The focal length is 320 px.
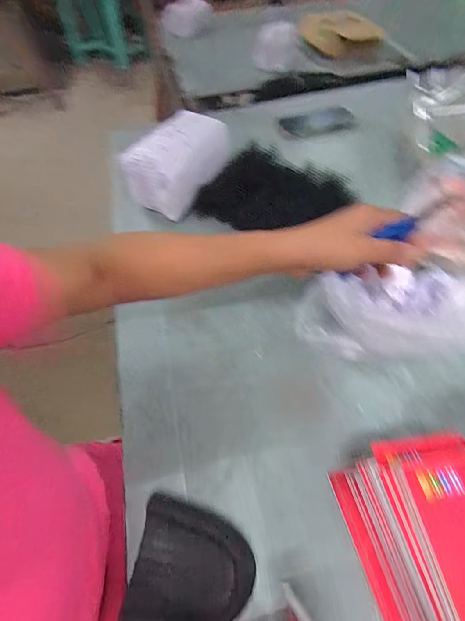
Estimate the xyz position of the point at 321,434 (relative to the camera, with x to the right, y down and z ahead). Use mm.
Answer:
(97, 136, 350)

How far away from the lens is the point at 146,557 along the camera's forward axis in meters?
0.290

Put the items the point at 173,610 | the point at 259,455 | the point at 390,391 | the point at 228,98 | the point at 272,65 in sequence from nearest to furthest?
the point at 173,610
the point at 259,455
the point at 390,391
the point at 228,98
the point at 272,65

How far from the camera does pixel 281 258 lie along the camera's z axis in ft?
0.961

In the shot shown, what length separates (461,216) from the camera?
42.0cm

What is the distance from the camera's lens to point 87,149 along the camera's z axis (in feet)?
1.930

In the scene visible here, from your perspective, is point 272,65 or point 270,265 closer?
point 270,265

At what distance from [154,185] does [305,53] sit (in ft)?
4.706

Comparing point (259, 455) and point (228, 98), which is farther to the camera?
point (228, 98)

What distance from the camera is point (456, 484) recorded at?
0.232 meters

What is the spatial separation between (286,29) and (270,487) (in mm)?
1915

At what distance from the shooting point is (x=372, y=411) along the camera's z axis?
1.213 feet

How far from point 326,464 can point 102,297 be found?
0.952 ft

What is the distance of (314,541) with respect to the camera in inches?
12.01

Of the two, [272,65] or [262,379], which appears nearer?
[262,379]

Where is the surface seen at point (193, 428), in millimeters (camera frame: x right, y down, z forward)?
(-45, 138, 374)

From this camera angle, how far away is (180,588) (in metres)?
0.278

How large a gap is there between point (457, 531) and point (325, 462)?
12.1 centimetres

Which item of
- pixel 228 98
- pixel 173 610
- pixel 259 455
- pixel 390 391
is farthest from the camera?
pixel 228 98

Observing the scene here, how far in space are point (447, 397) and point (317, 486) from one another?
19.8 cm

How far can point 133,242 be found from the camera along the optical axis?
0.326 m

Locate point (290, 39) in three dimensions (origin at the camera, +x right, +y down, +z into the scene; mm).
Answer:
(273, -1270, 1498)

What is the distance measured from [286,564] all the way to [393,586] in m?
0.091
